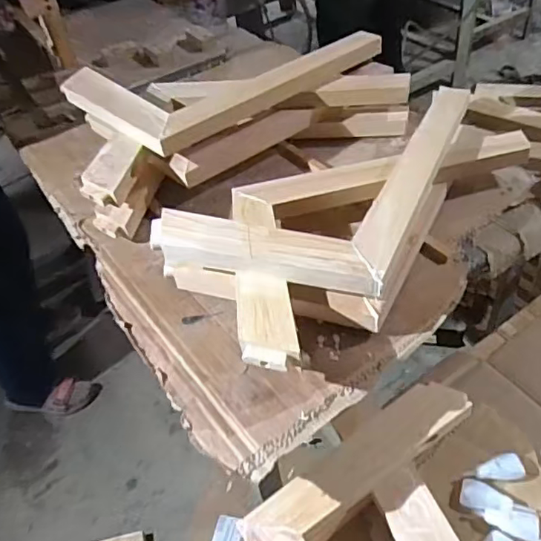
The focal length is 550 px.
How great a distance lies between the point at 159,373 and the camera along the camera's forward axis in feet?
2.210

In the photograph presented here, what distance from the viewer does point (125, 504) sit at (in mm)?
1342

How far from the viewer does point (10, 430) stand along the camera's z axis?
1.591 metres

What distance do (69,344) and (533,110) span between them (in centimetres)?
139.5

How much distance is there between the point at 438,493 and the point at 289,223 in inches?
17.35

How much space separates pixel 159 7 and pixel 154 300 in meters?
1.144

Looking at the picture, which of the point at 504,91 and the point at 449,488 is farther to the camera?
the point at 504,91

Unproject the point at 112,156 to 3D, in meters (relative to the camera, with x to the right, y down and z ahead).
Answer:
(-0.237, -0.172, 0.859)

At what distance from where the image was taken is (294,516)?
60.2cm

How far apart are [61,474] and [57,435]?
0.115m

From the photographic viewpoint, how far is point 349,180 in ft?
2.651

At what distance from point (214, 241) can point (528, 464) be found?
0.482m

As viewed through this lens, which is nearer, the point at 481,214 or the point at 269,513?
the point at 269,513

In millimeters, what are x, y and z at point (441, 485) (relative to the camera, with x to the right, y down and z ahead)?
(215, 270, 678)

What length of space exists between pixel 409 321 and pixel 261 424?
222mm

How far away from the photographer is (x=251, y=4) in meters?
1.769

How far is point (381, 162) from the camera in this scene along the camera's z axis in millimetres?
795

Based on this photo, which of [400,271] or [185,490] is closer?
[400,271]

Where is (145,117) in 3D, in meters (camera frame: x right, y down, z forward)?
(-0.188, -0.231, 0.854)

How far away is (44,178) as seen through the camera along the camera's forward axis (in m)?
1.006

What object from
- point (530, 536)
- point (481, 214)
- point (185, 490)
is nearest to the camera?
point (530, 536)

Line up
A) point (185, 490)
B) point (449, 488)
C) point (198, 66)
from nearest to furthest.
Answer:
point (449, 488) < point (198, 66) < point (185, 490)

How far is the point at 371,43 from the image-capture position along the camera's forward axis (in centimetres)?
96.1
